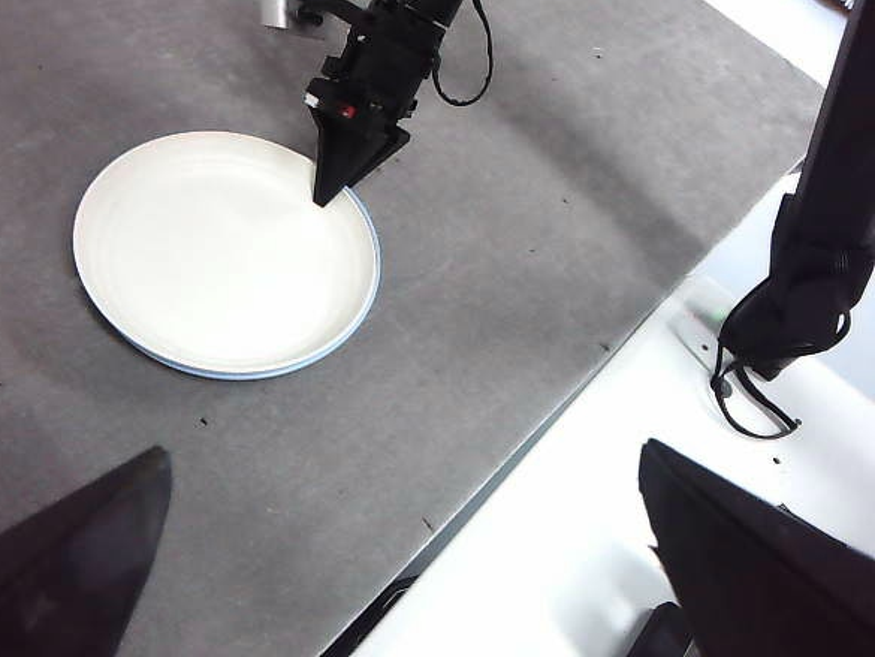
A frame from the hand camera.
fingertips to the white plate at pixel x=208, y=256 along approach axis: 0.374 metres
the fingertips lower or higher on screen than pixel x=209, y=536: higher
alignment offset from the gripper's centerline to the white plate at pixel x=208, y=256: left: 0.147 metres, down: 0.075 metres
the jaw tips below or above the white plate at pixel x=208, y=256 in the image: below
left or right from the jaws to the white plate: left
